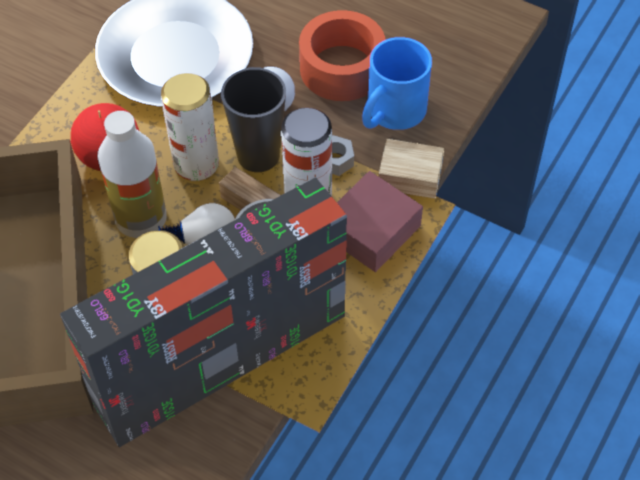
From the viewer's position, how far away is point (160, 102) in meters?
1.436

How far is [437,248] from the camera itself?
2071 millimetres

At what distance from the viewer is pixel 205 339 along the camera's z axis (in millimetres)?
1151

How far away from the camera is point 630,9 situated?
2.377m

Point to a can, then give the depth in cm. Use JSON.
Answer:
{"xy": [190, 126], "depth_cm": 130.7}

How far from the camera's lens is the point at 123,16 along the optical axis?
1.516 metres

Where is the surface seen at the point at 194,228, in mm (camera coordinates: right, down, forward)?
(-135, -12, 1305)

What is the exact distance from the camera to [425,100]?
1.419 metres

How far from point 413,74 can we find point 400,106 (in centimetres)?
6.6

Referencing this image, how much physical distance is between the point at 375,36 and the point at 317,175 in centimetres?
24.2

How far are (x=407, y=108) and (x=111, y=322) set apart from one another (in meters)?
0.494

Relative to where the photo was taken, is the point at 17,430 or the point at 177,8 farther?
the point at 177,8

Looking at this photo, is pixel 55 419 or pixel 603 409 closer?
pixel 55 419

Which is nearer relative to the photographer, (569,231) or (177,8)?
(177,8)

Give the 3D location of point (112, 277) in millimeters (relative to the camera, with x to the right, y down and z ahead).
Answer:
(-227, 41, 1323)

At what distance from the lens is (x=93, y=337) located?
106.2cm

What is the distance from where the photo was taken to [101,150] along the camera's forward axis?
4.132 feet

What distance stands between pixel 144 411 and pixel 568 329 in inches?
38.75
